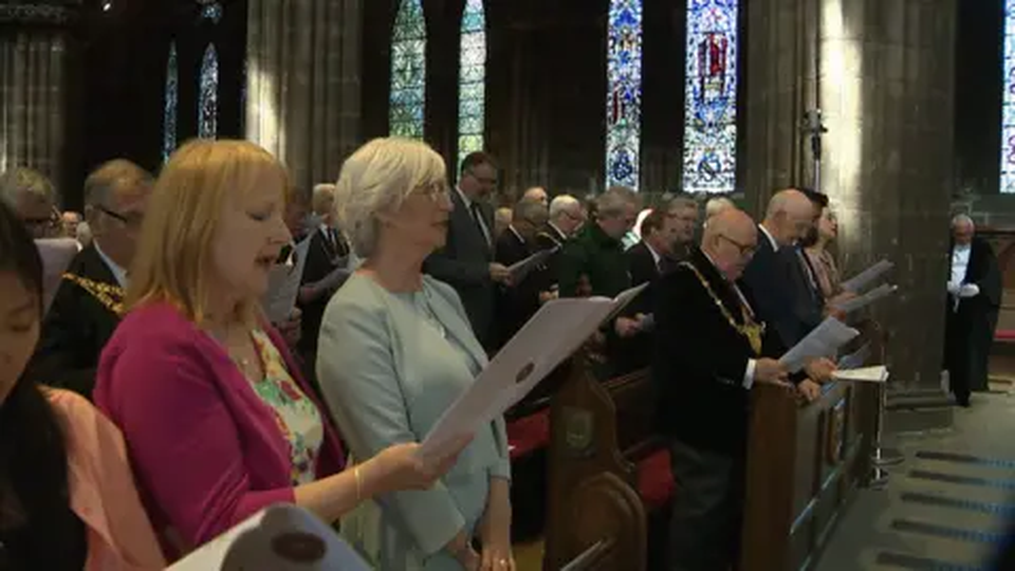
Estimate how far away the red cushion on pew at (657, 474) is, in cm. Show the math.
Opposite edges: (651, 453), (659, 506)
Actual span ≈ 23.1 cm
Span in the image = sqrt((659 - 651)^2 + (506 - 453)^2) = 54 px
Focal length ≈ 1030 px
Distance from the camera = focal length * actual span / span in the image = 1030 * 23.1 / 54 = 440.6 cm
